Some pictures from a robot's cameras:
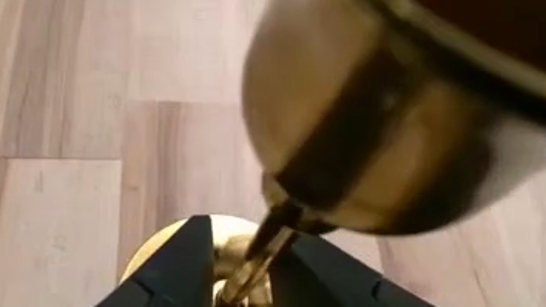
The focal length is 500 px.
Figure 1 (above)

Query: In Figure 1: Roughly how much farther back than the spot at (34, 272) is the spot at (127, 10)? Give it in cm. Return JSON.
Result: {"estimate_cm": 5.5}
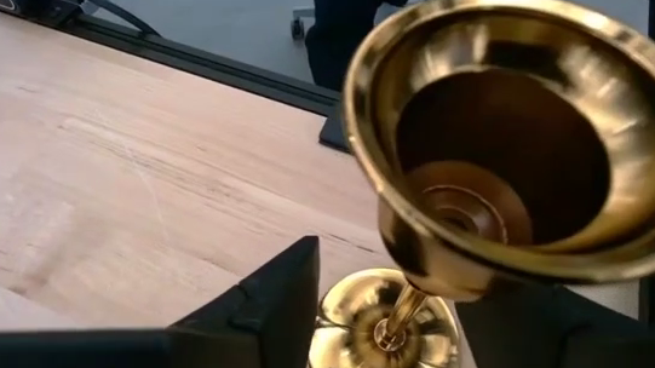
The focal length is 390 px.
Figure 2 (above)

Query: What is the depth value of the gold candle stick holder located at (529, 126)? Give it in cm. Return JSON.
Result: {"estimate_cm": 7.4}
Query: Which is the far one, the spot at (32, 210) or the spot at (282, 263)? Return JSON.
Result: {"estimate": "spot at (32, 210)"}
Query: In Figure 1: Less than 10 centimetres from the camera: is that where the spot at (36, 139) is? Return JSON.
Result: {"estimate": false}
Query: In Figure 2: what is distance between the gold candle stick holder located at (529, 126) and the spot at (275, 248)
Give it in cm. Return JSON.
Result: {"estimate_cm": 15.0}
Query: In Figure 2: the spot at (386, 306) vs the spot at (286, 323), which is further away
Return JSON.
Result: {"estimate": "spot at (386, 306)"}
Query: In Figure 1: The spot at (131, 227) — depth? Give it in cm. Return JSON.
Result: {"estimate_cm": 17.1}
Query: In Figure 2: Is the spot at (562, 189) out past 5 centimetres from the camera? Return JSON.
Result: {"estimate": true}
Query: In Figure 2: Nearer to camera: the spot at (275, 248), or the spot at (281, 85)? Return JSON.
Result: {"estimate": "spot at (275, 248)"}
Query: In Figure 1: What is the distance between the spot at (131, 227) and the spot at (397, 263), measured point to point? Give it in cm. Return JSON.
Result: {"estimate_cm": 9.5}
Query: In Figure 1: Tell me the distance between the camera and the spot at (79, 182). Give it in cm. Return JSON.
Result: {"estimate_cm": 17.4}
